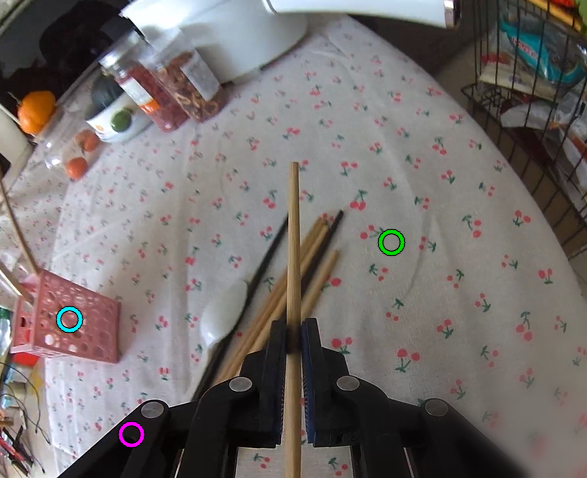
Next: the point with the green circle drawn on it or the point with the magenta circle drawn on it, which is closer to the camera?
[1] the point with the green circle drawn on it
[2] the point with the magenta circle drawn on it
2
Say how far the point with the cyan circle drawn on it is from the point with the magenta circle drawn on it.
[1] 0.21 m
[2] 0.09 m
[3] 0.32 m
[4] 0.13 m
1
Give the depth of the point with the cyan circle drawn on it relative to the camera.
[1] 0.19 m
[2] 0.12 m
1
